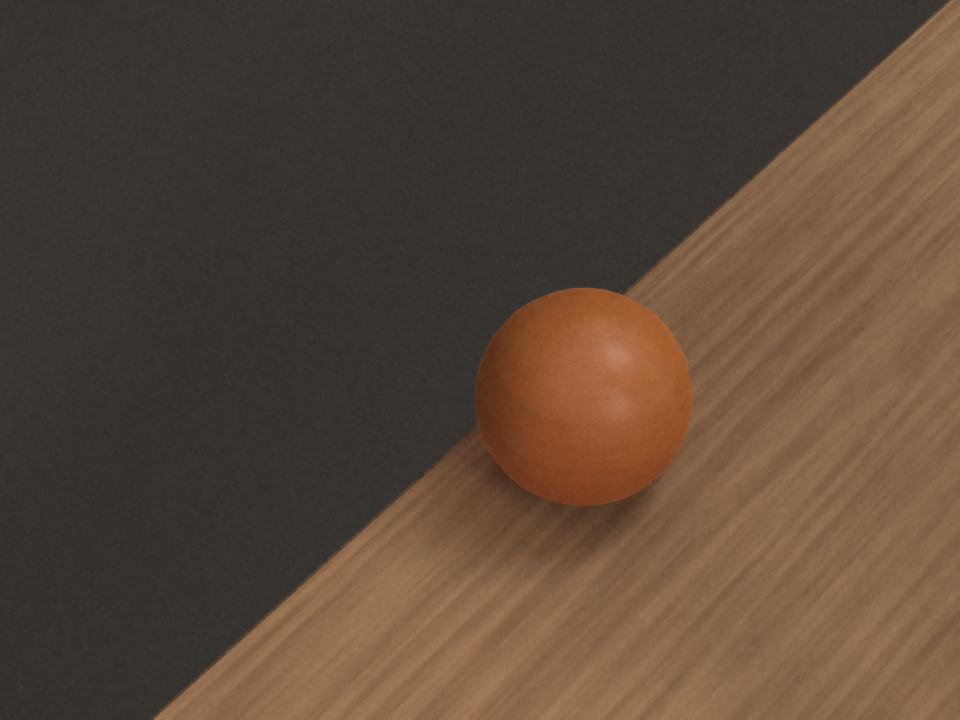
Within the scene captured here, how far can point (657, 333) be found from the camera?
0.69 meters

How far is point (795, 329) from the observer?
2.565 feet

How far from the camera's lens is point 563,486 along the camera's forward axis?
692 millimetres

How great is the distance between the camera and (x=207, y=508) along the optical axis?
1.02 meters

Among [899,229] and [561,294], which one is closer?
[561,294]

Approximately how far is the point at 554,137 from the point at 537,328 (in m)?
0.44

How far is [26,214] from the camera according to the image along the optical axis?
0.82 metres

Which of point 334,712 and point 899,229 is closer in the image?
point 334,712

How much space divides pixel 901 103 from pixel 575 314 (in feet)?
0.77

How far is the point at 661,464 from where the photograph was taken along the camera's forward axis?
0.70 metres

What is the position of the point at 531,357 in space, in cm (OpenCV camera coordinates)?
(1.5, -0.1, 68.5)

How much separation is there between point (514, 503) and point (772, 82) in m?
0.63

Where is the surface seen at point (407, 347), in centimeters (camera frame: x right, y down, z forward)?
(-3.4, -0.6, 110.1)

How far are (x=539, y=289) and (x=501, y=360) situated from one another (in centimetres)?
49.7

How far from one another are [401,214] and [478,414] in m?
0.34

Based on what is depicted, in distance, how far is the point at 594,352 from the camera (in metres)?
0.68

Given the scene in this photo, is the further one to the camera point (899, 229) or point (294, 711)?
point (899, 229)

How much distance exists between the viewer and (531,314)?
69.6 centimetres

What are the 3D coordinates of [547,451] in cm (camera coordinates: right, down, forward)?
(2.0, 2.7, 68.4)

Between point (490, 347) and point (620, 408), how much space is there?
4.8cm

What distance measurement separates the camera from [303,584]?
700 mm
